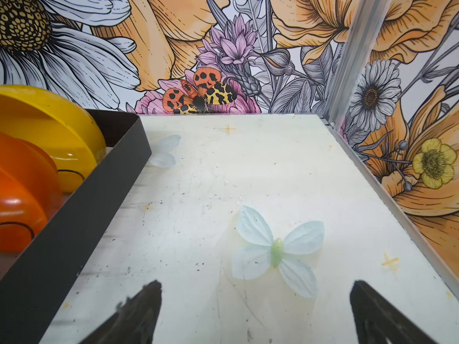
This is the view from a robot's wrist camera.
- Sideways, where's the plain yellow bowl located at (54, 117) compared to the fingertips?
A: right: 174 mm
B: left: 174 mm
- B
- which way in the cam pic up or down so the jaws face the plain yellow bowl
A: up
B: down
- A
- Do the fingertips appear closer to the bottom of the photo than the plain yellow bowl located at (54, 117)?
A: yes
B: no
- A
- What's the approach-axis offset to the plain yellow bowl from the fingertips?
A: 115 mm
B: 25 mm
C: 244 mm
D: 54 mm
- A
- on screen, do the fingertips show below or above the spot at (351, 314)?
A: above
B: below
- A
